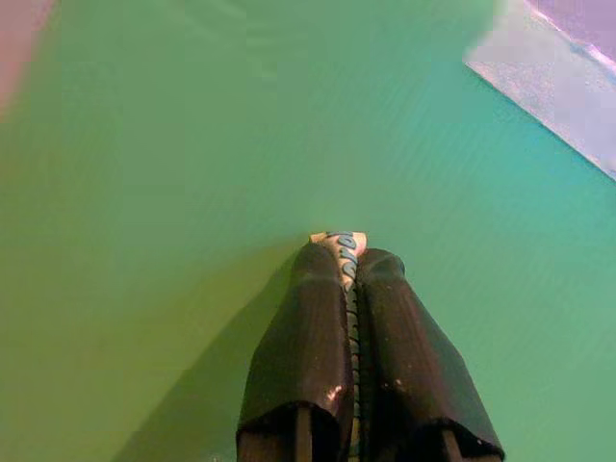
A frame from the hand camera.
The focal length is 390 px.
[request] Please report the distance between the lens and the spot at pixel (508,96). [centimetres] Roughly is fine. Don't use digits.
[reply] Ten centimetres.
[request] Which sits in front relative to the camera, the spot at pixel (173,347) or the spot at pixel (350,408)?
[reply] The spot at pixel (350,408).
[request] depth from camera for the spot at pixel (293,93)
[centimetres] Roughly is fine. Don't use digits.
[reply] Ten centimetres.
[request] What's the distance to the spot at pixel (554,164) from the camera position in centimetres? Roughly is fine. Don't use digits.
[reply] Eleven centimetres.
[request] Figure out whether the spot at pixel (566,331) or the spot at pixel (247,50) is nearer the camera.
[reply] The spot at pixel (247,50).
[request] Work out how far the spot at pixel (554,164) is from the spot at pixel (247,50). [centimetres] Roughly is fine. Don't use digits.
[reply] Nine centimetres.
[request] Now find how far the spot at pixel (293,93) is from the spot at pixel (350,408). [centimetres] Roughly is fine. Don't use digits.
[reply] Seven centimetres.
